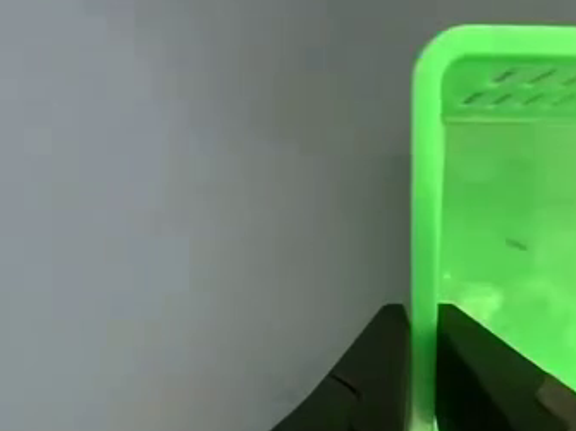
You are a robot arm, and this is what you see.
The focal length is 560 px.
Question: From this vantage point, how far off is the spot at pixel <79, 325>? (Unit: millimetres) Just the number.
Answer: 189

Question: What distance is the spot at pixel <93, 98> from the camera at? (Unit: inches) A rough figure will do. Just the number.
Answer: 7

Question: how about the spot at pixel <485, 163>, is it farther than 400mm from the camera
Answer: no

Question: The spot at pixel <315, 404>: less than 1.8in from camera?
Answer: no

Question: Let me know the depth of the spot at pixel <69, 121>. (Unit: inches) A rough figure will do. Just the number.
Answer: 7

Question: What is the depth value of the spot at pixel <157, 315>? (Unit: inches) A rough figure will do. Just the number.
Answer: 7

